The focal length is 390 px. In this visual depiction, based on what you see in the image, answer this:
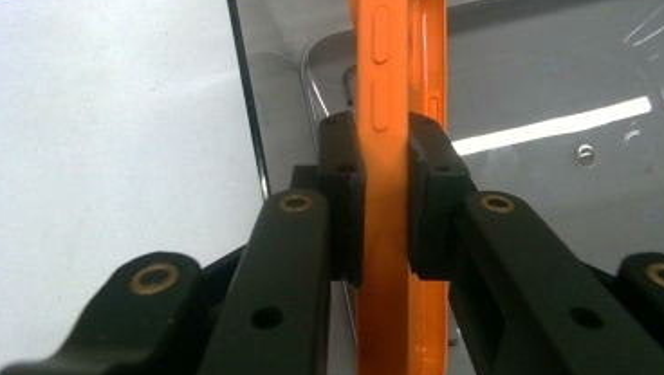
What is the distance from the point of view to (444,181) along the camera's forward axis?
0.081 m

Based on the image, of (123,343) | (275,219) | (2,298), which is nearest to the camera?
(123,343)

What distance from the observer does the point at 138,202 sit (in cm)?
18.0

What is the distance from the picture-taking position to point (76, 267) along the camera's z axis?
0.179 meters

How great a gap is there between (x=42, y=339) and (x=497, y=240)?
197 millimetres

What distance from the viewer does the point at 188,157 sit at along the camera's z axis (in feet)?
0.593

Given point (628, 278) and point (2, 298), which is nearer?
point (628, 278)

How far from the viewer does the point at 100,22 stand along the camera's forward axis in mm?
194

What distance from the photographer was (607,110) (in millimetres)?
163

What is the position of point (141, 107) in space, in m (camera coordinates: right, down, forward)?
(-0.090, -0.038, 0.186)

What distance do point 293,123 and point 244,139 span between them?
0.079ft

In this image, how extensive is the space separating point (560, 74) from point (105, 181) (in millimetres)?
211

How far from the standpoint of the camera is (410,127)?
0.103m

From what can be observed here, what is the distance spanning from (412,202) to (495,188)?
0.089 m

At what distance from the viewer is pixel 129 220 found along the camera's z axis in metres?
0.179

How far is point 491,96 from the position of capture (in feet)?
0.554

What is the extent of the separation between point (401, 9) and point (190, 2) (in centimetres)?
13.9

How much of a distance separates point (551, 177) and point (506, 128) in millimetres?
28

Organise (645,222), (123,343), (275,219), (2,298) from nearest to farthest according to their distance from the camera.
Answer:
(123,343) < (275,219) < (645,222) < (2,298)

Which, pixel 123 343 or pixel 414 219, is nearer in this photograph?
pixel 123 343

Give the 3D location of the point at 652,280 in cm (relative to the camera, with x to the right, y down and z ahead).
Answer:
(5.1, 1.5, 6.0)

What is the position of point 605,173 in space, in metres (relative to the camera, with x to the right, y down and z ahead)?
(0.116, -0.006, 0.159)

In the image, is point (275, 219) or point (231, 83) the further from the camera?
point (231, 83)
